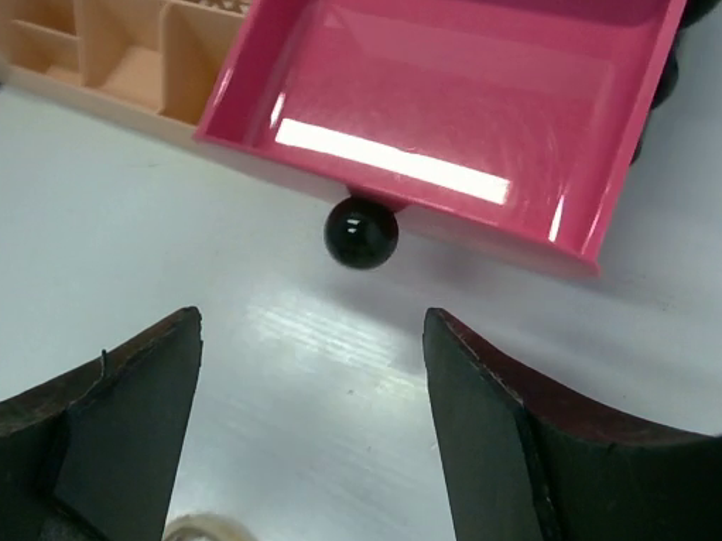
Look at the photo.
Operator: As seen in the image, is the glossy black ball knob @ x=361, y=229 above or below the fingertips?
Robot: above
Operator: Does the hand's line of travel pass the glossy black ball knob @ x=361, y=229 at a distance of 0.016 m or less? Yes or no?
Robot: no
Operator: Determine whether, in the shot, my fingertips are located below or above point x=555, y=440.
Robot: above
